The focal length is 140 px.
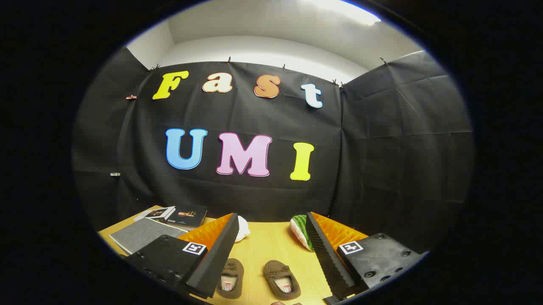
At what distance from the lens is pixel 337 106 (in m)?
1.10

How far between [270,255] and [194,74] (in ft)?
4.83

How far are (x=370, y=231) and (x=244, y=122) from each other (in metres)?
1.22

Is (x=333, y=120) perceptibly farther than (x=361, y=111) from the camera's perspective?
Yes

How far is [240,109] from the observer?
908 millimetres

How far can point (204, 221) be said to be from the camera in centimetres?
67.3

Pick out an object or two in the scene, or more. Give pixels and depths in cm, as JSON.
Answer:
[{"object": "table", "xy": [267, 243], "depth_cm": 53.7}]

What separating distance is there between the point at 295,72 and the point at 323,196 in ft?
4.16

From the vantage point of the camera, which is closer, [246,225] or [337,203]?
[246,225]

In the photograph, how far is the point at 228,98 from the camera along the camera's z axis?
2.906 ft

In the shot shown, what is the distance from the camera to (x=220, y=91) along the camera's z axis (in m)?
0.87

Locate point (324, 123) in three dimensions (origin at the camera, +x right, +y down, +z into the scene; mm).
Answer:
(407, -323, 1068)

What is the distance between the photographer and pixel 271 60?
1000mm

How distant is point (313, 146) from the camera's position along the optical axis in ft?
3.40

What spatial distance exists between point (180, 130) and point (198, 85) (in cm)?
43.4

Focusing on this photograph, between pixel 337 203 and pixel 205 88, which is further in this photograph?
pixel 337 203

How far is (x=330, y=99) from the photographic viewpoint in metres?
1.09

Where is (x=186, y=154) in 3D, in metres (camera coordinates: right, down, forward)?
(-0.603, -0.028, 0.815)
